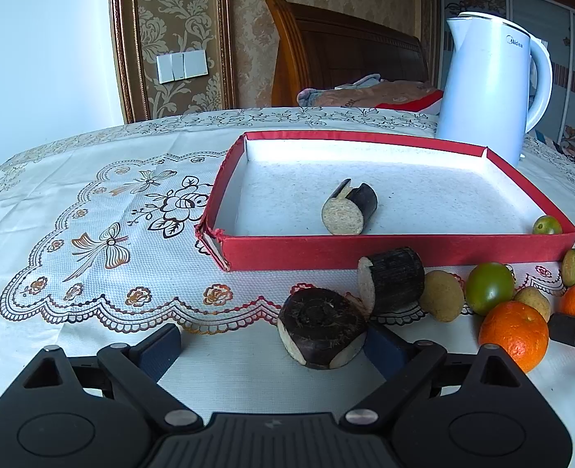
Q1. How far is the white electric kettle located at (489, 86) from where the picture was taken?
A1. Approximately 13.0 inches

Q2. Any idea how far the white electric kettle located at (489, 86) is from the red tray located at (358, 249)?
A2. Approximately 14.2 inches

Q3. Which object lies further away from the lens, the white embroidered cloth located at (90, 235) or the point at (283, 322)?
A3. The white embroidered cloth located at (90, 235)

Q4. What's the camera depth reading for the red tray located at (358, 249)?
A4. Approximately 7.2 inches

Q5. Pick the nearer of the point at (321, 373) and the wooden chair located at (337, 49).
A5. The point at (321, 373)

